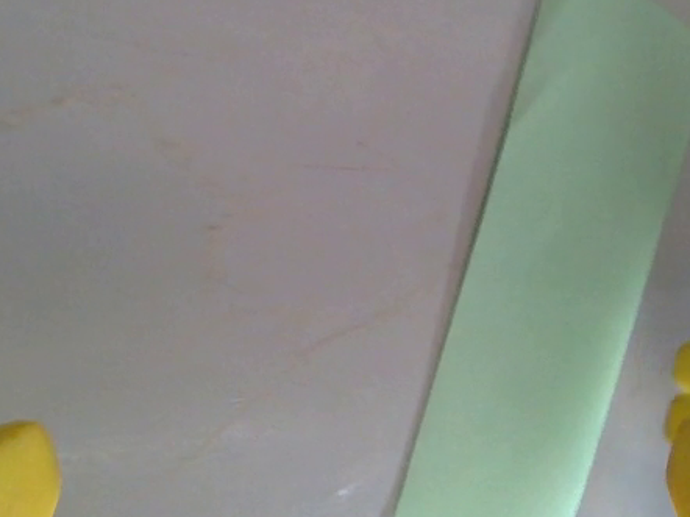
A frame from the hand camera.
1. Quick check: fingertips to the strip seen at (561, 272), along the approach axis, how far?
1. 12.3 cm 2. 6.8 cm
1.
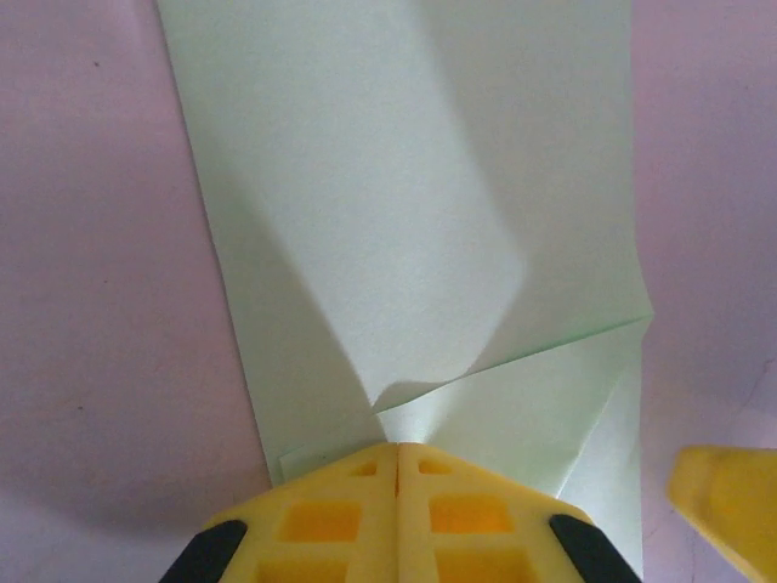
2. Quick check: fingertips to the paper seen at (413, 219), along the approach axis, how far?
1.7 cm.
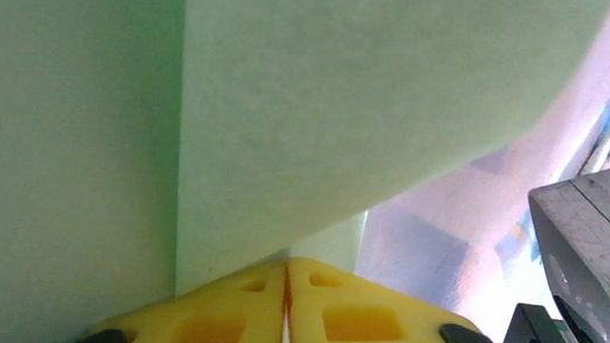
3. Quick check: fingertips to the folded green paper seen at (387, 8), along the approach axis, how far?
0.5 cm.
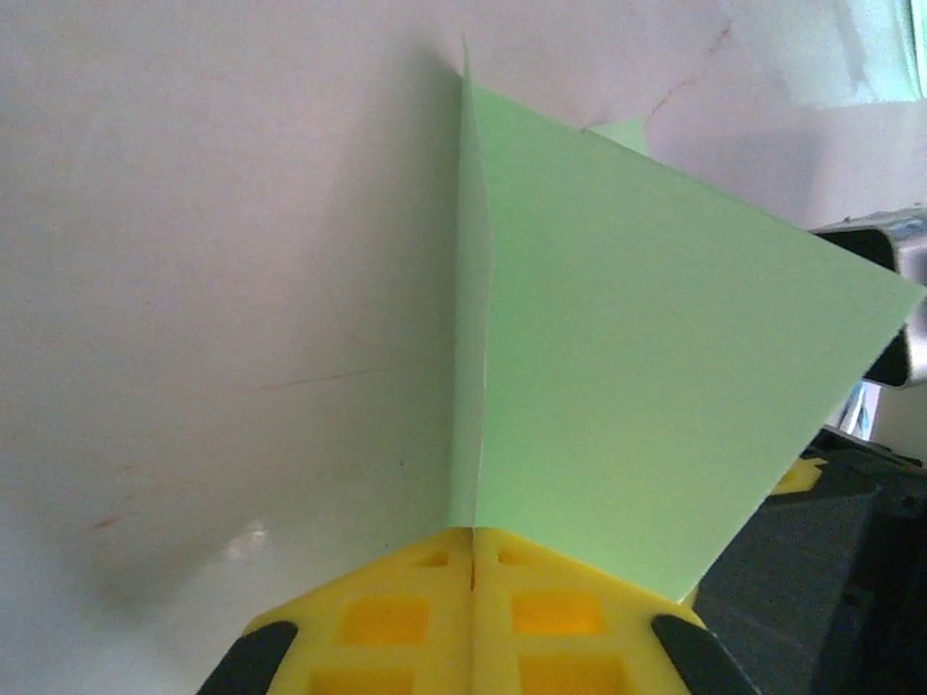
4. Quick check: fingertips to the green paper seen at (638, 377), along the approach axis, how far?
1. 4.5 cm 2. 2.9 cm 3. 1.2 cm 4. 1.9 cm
2.
